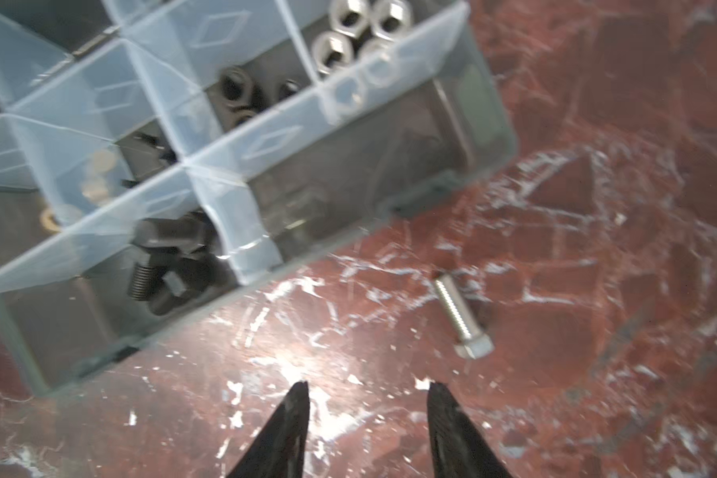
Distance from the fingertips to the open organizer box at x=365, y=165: 131 mm.
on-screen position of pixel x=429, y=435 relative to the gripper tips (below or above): Below.
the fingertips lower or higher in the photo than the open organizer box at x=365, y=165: Lower.
